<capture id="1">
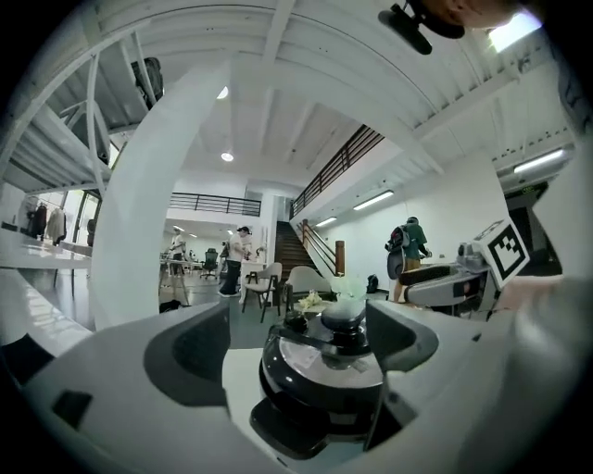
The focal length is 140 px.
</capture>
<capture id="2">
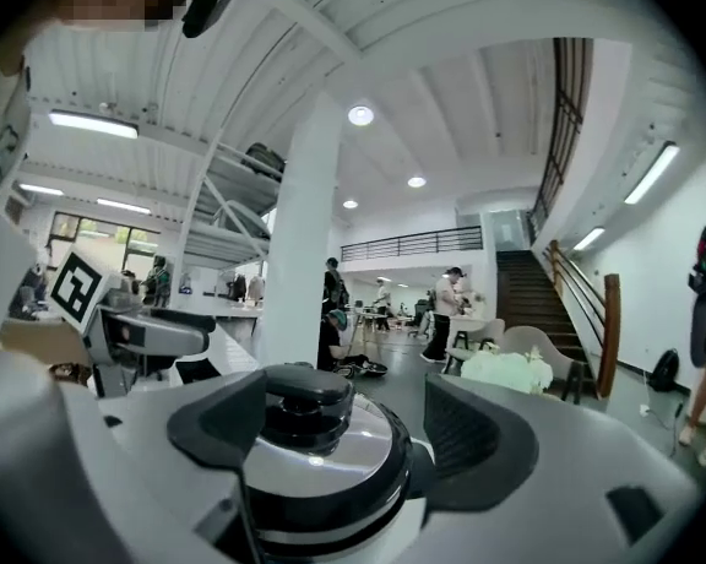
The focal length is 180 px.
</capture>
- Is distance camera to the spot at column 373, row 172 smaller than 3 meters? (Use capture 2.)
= no
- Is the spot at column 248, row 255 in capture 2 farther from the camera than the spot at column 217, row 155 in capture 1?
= no
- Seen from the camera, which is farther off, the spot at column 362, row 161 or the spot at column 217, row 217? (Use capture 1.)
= spot at column 217, row 217
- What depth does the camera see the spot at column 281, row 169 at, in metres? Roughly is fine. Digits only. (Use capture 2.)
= 1.1
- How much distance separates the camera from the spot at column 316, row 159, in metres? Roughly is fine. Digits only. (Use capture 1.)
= 6.5
